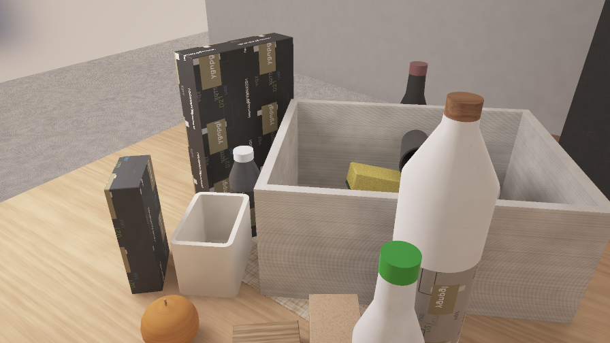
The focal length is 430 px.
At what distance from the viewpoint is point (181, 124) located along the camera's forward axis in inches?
42.62

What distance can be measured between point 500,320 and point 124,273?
1.703 ft

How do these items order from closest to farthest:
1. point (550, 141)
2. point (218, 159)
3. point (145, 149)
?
point (550, 141)
point (218, 159)
point (145, 149)

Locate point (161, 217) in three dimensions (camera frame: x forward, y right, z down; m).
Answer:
(0.619, -0.207, 0.066)

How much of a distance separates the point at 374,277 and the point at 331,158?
0.973ft

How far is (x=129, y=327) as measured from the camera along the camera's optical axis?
0.540 meters

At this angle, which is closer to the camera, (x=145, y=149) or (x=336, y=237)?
(x=336, y=237)

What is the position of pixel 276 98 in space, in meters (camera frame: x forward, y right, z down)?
(0.755, -0.051, -0.128)

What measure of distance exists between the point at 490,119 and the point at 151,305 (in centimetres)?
58.9

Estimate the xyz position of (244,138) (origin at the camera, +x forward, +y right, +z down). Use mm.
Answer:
(738, -104, -57)

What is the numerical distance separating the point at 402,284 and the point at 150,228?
36.0 cm

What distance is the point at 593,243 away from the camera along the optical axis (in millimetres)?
482

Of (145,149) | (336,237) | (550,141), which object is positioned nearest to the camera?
(336,237)

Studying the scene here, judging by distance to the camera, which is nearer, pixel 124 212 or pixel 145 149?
pixel 124 212

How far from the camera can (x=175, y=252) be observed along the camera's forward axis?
549mm

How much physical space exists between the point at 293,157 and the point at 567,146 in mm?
1653

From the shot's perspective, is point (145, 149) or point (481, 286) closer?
point (481, 286)

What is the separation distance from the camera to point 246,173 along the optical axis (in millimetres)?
640

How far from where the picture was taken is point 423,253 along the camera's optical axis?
1.315ft

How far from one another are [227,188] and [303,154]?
153 millimetres

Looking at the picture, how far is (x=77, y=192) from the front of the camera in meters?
0.808

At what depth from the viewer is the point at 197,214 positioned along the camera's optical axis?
0.636m

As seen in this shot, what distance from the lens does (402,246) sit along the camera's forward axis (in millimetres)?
321
